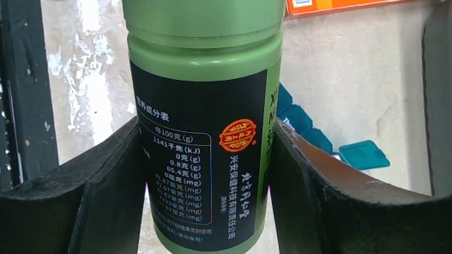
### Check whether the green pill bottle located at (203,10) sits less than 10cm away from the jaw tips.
yes

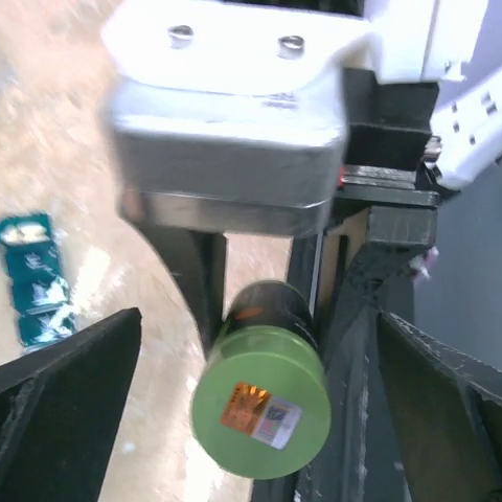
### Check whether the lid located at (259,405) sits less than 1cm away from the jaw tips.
no

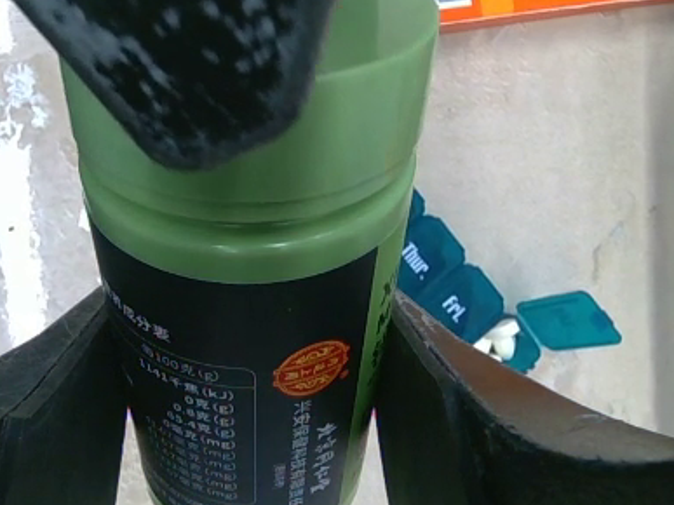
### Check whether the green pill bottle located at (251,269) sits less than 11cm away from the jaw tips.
yes

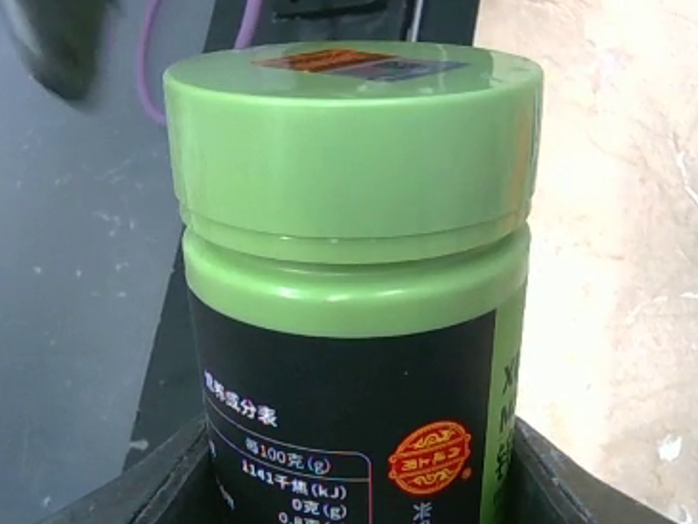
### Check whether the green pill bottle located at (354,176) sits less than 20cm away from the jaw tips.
yes

